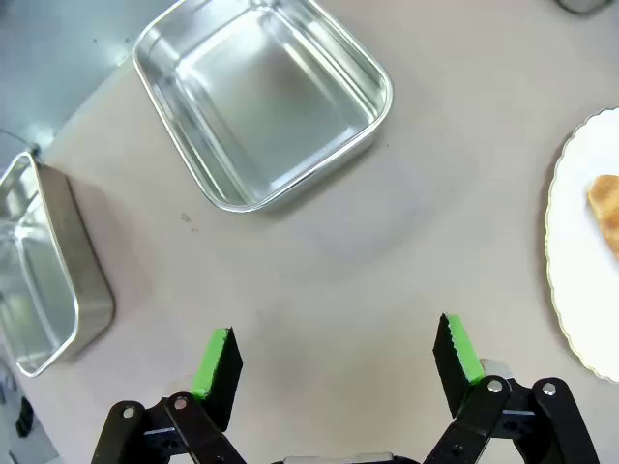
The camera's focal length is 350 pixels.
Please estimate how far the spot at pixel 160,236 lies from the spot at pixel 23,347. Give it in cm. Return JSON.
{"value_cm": 18.8}
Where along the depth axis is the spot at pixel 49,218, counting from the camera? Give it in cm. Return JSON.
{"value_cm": 22.7}
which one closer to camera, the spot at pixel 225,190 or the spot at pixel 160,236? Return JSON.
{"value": "spot at pixel 225,190"}
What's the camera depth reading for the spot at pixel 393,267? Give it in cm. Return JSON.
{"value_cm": 23.0}
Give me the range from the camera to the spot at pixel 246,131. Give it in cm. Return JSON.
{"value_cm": 25.3}
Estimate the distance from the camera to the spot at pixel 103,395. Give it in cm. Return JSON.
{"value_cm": 26.4}
